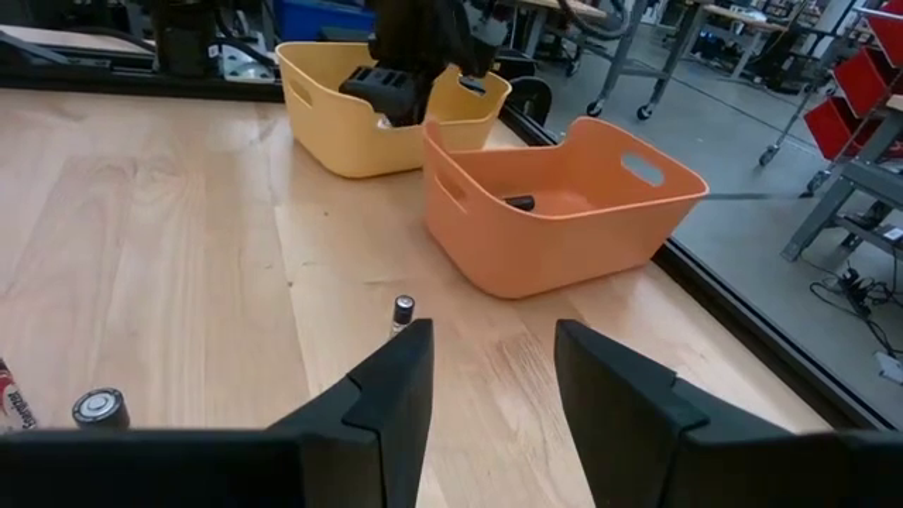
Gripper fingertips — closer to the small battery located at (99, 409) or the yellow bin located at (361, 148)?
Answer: the small battery
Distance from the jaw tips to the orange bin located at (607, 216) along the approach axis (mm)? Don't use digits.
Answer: one hundred eighty-one millimetres
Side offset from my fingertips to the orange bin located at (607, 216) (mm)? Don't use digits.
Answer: right: eighty-four millimetres
